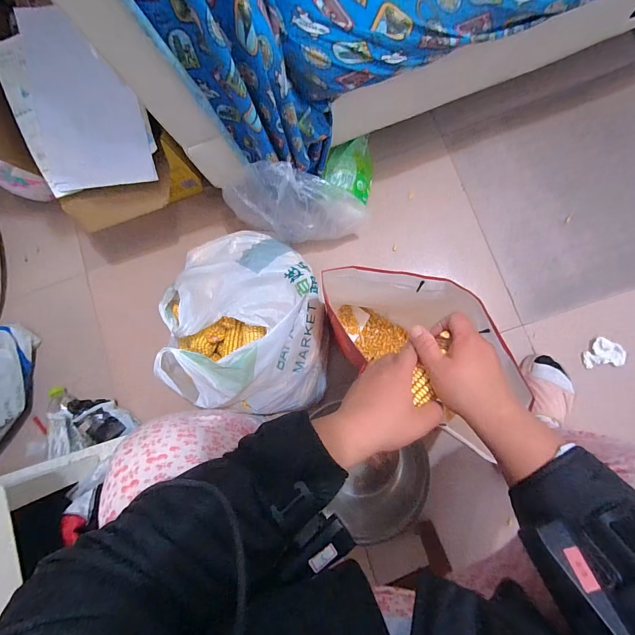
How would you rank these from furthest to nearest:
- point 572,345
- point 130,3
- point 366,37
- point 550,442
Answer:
1. point 572,345
2. point 366,37
3. point 130,3
4. point 550,442

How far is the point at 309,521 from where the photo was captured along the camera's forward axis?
0.294m

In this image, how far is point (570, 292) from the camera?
2.466 ft

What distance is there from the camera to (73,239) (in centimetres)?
91.1

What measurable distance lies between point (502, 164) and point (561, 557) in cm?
85.0

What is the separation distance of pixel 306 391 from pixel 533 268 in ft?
1.932

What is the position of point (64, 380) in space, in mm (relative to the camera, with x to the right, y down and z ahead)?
(-674, 168, 886)

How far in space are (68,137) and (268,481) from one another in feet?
2.501

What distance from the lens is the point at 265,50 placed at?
436 millimetres

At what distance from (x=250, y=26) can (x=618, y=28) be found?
2.503ft

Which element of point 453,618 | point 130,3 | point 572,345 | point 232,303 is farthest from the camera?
point 572,345

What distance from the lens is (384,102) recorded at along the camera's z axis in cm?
90.0

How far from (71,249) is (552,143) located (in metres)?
1.266

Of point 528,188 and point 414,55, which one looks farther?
point 528,188

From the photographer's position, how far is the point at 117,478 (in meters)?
0.321

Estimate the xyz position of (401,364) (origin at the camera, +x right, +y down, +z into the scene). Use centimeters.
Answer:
(8.9, 5.0, 35.0)

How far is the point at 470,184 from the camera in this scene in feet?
2.683

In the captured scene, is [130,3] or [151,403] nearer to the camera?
[130,3]

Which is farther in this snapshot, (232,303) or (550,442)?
(232,303)

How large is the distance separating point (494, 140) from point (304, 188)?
52.5cm

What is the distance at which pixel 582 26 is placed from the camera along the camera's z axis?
0.679 metres

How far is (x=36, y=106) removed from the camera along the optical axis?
630mm

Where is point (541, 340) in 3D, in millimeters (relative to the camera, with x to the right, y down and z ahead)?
(504, 51, 746)
